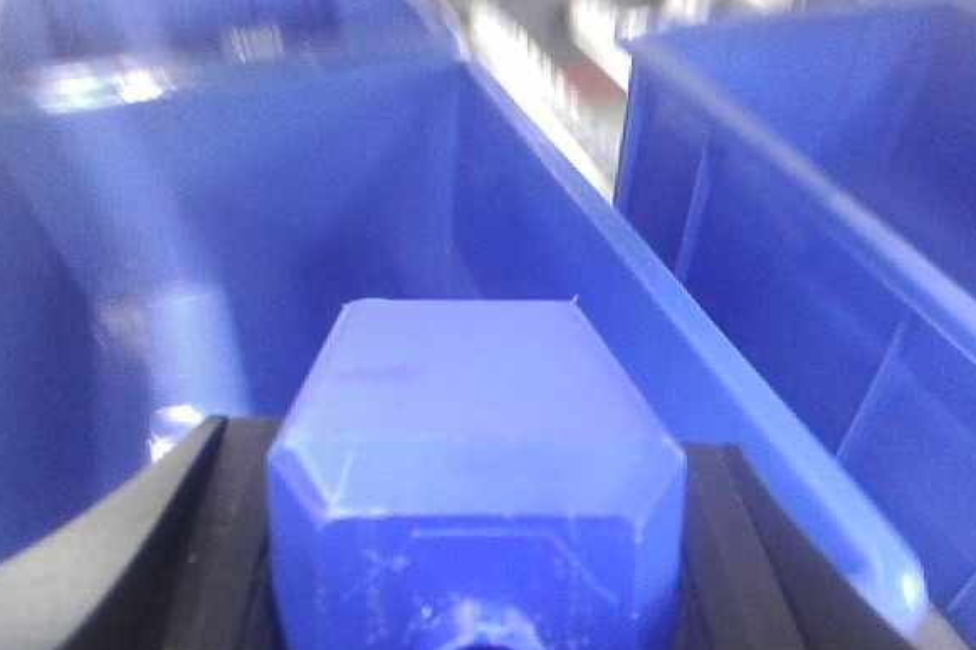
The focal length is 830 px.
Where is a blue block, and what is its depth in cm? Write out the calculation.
Pixel: (476, 474)
Edge pixels: (272, 524), (679, 524)
Span in the image = 679 - 272 = 407 px
Physical span ≈ 4.2 cm
Depth = focal length · physical span / span in the image = 830 · 4.2 / 407 = 8.6 cm
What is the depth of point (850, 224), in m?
0.442
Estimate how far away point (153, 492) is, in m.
0.092
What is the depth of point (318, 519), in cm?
8.0
